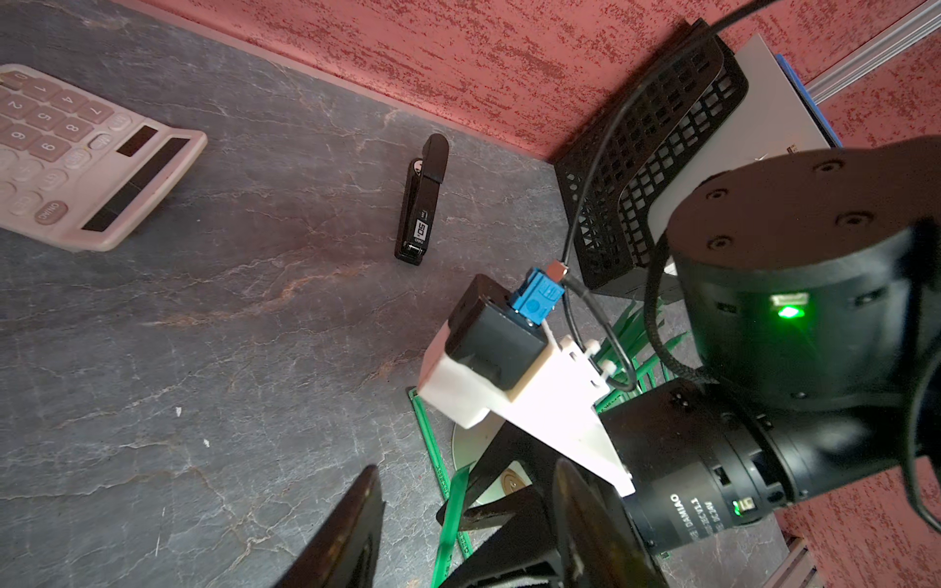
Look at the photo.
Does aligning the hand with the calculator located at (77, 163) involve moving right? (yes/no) no
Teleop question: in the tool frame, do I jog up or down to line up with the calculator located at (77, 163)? Go up.
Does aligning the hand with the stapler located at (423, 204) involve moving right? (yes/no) no
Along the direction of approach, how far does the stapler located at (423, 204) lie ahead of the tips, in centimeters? Still 31.5 centimeters.
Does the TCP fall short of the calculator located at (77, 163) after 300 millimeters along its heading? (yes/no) no
